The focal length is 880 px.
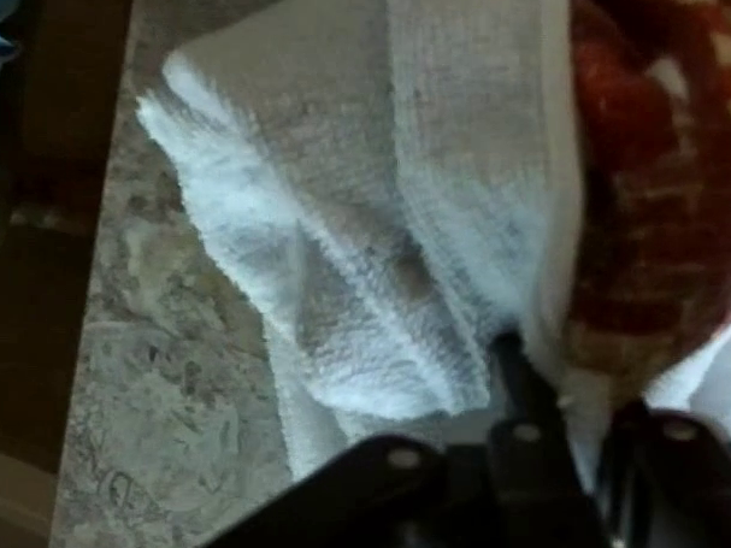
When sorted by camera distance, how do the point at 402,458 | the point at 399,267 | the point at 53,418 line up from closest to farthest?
1. the point at 402,458
2. the point at 399,267
3. the point at 53,418

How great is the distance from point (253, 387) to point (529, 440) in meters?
0.164

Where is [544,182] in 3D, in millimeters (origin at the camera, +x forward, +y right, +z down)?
(147, 30, -15)

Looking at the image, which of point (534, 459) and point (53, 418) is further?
point (53, 418)

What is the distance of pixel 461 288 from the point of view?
0.545 feet

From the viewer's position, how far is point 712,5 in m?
0.147

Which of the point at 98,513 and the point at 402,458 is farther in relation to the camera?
the point at 98,513

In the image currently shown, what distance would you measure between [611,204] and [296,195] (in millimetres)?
64

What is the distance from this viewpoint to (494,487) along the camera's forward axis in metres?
0.110

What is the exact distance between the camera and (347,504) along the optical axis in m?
0.109

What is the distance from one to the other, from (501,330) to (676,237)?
0.121 ft

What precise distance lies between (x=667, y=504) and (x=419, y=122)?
3.14 inches

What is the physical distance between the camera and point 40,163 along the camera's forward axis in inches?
23.53

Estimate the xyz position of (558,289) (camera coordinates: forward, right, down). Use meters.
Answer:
(0.145, 0.032, 0.003)

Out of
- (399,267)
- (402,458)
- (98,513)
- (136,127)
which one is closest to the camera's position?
(402,458)

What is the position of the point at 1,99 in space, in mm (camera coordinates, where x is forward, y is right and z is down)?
(449, -181, -87)

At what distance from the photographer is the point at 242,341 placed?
276 mm

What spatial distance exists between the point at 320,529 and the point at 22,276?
3.068ft

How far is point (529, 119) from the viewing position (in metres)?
0.150

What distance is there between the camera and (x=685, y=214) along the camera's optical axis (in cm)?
14.1

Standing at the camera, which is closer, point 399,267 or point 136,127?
point 399,267

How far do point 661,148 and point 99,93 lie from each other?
21.84 inches

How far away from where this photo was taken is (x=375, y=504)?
110 mm
